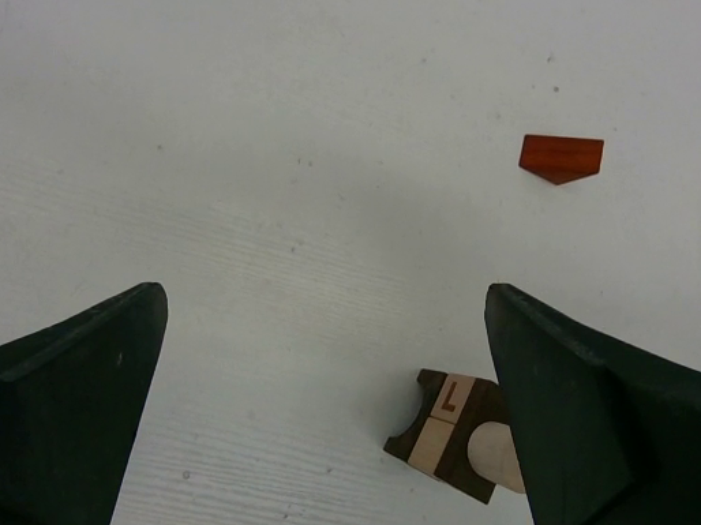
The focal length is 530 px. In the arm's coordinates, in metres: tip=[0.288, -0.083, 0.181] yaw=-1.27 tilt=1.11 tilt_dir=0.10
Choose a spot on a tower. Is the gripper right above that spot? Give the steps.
Tower: pixel (449, 434)
Spot straight below the gripper: (219, 340)
Error right in the image ≈ 0.124 m
Error up in the image ≈ -0.053 m
Image right, in the arm's axes = (cos(yaw), sin(yaw)) = (cos(-1.27), sin(-1.27)) = (0.296, -0.955)
Image up, in the arm's axes = (-sin(yaw), cos(yaw)) = (0.955, 0.296)
Move = error right · image right + error up · image up = 0.124 · (0.296, -0.955) + (-0.053) · (0.955, 0.296) = (-0.014, -0.134) m
Target = tip + move = (0.288, -0.083) + (-0.014, -0.134) = (0.274, -0.217) m
Distance to move = √((-0.014)² + (-0.134)²) = 0.135 m
Lined up (within 0.02 m)? 0.135 ≥ 0.02, so no
